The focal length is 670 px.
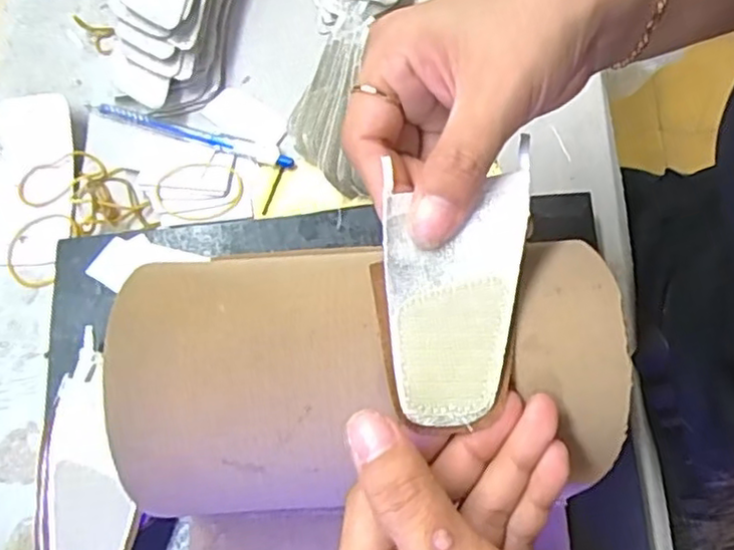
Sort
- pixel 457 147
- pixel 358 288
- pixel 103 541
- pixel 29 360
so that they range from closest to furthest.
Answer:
pixel 457 147, pixel 358 288, pixel 103 541, pixel 29 360

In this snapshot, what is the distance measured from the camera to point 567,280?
24.1 centimetres

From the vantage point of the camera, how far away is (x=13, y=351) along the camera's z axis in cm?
39.3

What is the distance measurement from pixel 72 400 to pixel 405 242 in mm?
204

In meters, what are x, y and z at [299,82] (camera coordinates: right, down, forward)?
(-0.043, -0.126, 0.441)

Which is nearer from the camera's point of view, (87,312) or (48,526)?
(48,526)

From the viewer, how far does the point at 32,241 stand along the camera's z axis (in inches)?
16.10

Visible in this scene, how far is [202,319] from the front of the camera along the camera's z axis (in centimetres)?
24.0

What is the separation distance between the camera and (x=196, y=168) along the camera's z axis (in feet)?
1.351

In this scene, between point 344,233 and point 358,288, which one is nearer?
point 358,288

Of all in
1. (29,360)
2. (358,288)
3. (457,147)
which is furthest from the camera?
(29,360)

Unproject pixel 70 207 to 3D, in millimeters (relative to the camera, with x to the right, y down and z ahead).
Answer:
(-176, -40, 412)

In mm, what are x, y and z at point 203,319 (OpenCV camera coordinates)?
(-57, 16, 240)

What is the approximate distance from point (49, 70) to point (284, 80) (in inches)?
5.87

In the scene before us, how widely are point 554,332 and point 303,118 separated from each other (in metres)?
0.229

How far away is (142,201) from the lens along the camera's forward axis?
41.4 centimetres

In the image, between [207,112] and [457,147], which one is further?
[207,112]

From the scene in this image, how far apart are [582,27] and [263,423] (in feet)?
0.578

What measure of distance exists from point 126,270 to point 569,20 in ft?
0.876

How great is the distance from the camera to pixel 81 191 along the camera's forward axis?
1.357ft

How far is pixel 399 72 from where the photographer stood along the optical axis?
23.3 centimetres

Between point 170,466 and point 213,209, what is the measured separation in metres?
0.195

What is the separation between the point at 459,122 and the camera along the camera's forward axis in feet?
0.735
